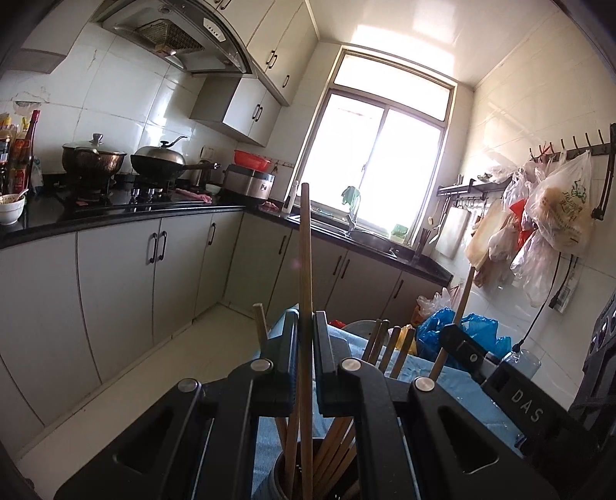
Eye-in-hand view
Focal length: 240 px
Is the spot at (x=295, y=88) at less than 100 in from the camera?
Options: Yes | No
Yes
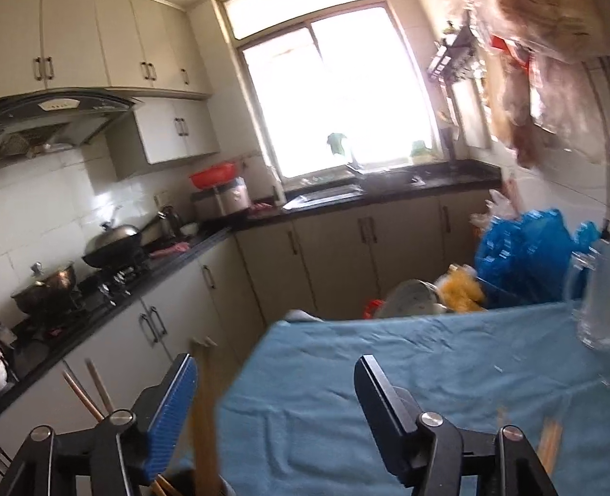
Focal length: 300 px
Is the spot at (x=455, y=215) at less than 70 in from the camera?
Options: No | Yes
Yes
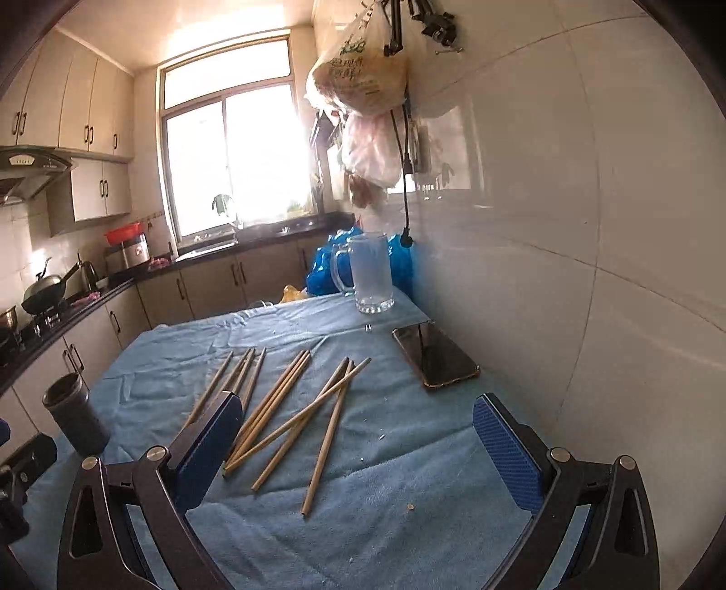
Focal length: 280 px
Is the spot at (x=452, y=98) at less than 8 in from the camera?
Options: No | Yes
No
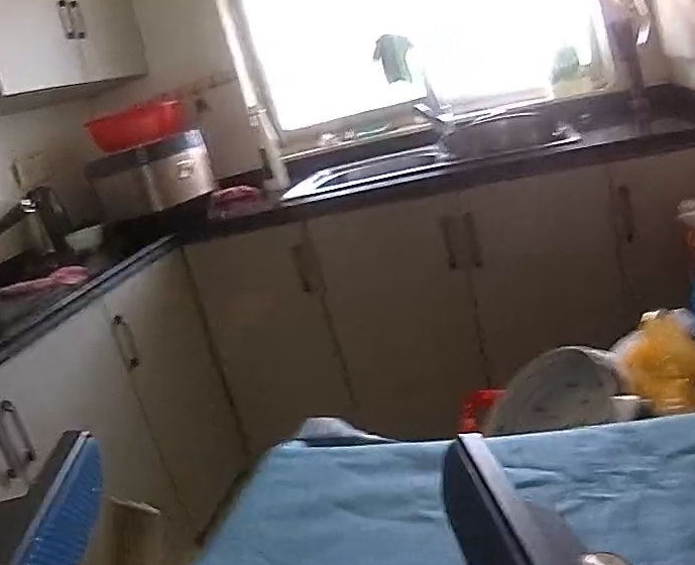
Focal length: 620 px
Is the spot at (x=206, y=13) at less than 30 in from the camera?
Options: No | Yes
No
